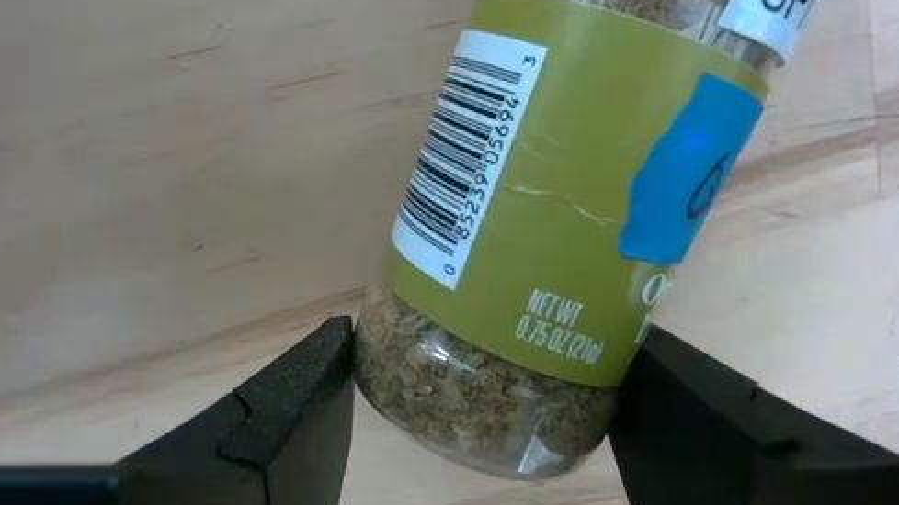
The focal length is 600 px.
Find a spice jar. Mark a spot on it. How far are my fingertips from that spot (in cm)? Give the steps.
Where the fingertips would meet: pixel (472, 339), depth ≈ 11.0 cm
Spice jar: pixel (646, 2), depth ≈ 6.7 cm
Forward = object depth - fingertip depth = 6.7 - 11.0 = -4.3 cm
Right of the fingertips ≈ 1.6 cm
Down from the fingertips ≈ -4.5 cm
Distance = √(forward² + right² + down²) = √((-4.3)² + 1.6² + (-4.5)²) = 6.4 cm
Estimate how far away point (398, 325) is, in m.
0.082
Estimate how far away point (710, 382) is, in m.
0.076
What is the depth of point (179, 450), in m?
0.061
